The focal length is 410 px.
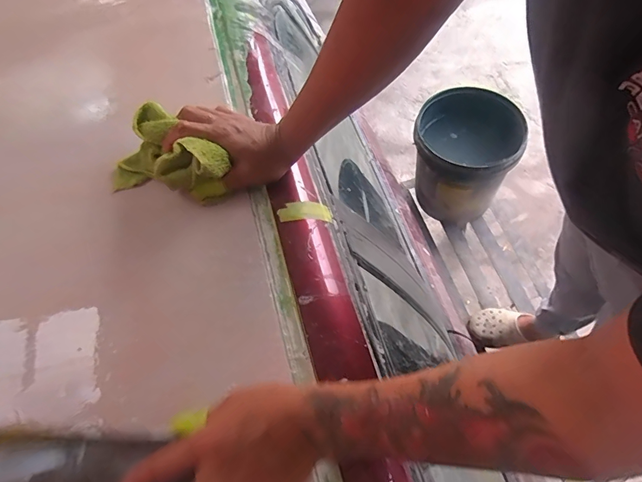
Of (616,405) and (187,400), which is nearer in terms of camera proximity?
(616,405)

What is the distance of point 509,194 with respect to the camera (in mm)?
2317

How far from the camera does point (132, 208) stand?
48.7 cm

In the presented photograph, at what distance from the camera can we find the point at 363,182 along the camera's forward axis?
73.6 cm

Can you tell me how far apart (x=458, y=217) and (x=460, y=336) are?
0.578m

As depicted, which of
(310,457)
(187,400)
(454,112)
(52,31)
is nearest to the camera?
(310,457)

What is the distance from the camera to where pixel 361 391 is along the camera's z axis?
1.041 feet

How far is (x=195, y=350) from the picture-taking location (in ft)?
1.363

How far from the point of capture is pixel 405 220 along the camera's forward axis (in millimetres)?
1040

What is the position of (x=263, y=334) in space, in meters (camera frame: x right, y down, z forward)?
(-0.058, 0.093, 0.421)

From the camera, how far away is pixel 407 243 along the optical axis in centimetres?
98.1

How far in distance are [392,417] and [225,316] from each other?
0.685 feet

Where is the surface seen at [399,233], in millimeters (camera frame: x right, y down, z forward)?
(184, -19, 959)

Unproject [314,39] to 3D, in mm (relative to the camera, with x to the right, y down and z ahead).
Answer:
(-21, -649, 1336)

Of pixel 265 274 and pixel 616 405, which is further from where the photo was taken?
pixel 265 274

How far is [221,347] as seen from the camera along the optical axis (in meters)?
0.416

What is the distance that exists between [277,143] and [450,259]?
1819mm

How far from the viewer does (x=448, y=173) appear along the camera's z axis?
114.6cm

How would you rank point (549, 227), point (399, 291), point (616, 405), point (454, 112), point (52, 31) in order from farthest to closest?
1. point (549, 227)
2. point (454, 112)
3. point (52, 31)
4. point (399, 291)
5. point (616, 405)

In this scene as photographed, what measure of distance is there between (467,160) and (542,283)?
0.459 m

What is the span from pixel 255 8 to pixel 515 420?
0.768 meters

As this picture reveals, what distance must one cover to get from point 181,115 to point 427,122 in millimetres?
986

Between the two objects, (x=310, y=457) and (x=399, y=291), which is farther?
(x=399, y=291)
